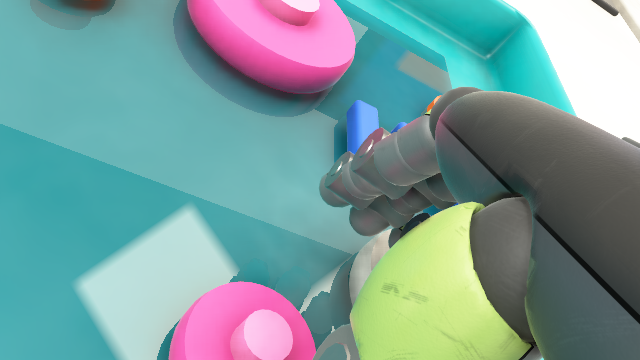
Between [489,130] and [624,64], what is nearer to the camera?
[489,130]

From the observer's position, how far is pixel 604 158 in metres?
0.083

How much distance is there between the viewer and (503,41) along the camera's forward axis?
1.581 ft

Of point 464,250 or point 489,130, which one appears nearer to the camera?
point 464,250

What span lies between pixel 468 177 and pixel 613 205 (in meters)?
0.036

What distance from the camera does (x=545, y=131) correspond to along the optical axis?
0.318ft

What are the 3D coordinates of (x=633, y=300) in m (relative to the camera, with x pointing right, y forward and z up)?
(0.036, 0.063, -0.014)

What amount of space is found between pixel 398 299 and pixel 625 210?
1.48 inches

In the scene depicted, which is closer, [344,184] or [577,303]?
[577,303]

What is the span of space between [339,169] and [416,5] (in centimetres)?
31.5

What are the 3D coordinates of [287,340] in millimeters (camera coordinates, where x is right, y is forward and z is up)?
(-10, 168, -50)

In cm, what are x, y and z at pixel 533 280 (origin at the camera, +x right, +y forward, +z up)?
(3.1, 7.8, -1.4)

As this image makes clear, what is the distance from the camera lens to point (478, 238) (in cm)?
8.8

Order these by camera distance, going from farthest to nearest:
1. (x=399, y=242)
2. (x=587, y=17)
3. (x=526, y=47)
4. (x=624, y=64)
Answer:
(x=587, y=17) → (x=624, y=64) → (x=526, y=47) → (x=399, y=242)

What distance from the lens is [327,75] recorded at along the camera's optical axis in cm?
28.8

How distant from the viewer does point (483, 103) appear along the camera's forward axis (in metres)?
0.119

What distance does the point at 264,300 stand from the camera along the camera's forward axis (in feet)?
0.607

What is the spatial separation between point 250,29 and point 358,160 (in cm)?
12.6

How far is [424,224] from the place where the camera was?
0.097m

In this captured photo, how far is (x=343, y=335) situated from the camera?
0.362ft

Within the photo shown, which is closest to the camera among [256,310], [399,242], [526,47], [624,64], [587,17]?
[399,242]

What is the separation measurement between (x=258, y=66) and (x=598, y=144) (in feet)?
0.673
